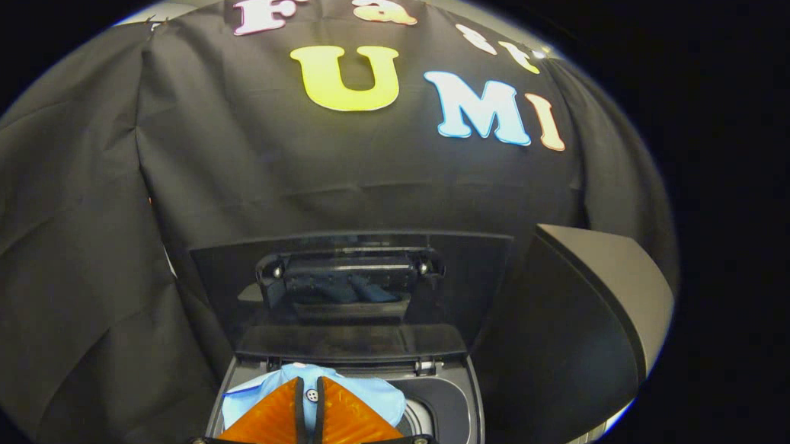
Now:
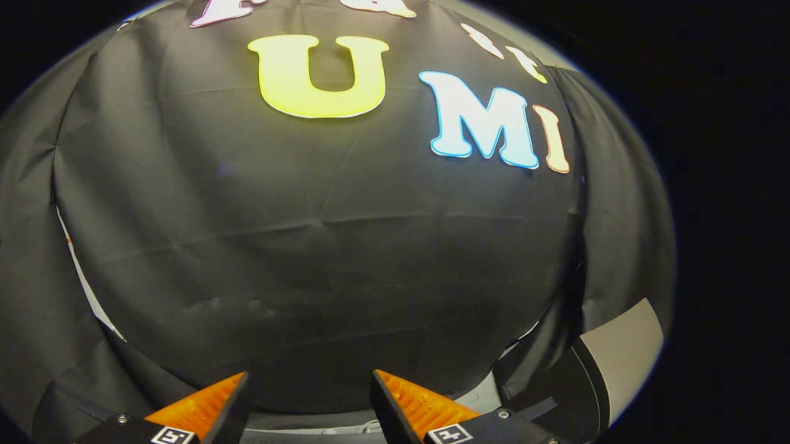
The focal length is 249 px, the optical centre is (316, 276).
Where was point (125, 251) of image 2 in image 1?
[203, 207]
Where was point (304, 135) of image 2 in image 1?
[341, 123]
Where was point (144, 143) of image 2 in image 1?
[219, 126]
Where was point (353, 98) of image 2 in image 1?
[375, 95]
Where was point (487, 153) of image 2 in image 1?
[484, 133]
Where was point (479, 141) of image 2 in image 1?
[477, 124]
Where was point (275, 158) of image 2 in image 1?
[321, 139]
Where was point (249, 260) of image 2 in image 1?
[303, 215]
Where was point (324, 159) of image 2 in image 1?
[357, 140]
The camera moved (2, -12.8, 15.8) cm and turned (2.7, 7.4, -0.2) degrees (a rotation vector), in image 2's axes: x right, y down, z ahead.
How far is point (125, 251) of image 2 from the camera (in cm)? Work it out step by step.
Same point in image 1: (203, 207)
Lens distortion: too large to triangulate
Depth by eye ≈ 40.9 cm
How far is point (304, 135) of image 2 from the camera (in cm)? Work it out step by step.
Same point in image 1: (341, 123)
Lens distortion: too large to triangulate
Depth by eye ≈ 44.1 cm
